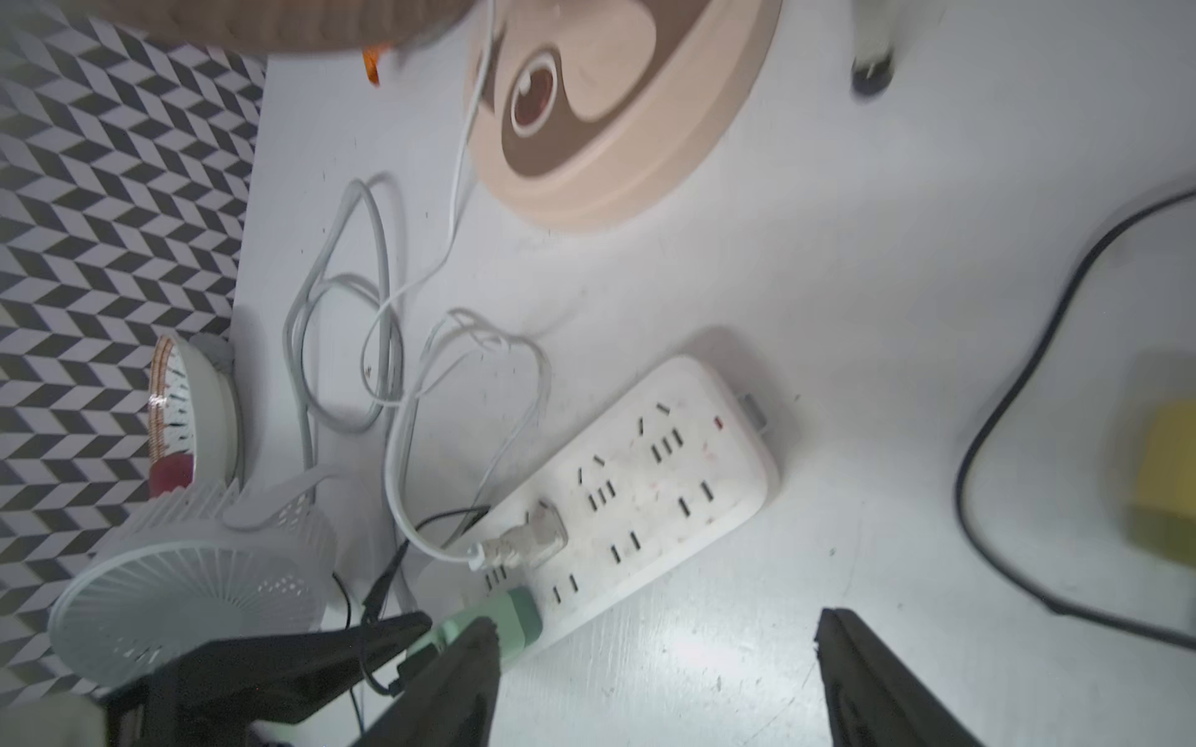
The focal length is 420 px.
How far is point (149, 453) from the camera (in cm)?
48.8
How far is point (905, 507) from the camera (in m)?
0.16
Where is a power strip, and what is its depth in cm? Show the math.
Pixel: (666, 473)
Edge pixels: (546, 463), (648, 583)
Size in pixels = √((648 − 546)² + (583 − 463)²) = 157 px
True size ≈ 7.2 cm
Depth = focal length × true size ÷ size in pixels = 420 × 7.2 ÷ 157 = 19.3 cm
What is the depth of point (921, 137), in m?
0.17
